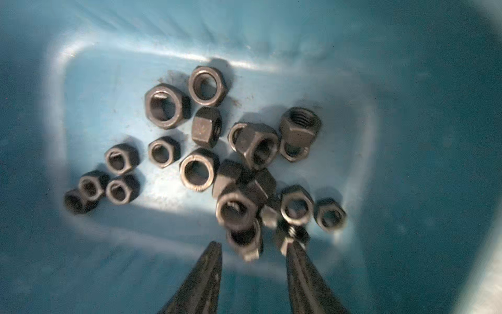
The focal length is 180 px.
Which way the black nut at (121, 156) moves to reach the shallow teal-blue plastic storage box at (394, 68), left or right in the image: right.
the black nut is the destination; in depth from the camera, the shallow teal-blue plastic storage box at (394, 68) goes farther
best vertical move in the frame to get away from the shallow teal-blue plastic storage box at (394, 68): down
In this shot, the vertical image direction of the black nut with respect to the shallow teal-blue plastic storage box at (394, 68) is down.
